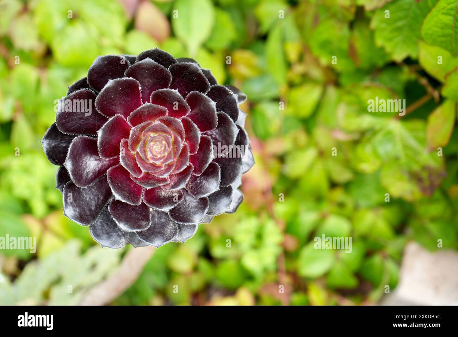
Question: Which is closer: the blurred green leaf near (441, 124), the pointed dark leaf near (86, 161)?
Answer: The pointed dark leaf

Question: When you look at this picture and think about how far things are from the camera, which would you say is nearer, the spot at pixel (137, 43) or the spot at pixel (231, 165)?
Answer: The spot at pixel (231, 165)

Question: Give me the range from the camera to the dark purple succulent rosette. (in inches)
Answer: About 14.7 inches

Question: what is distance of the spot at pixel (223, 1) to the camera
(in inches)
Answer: About 26.1 inches

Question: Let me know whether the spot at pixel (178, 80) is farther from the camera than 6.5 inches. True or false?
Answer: True

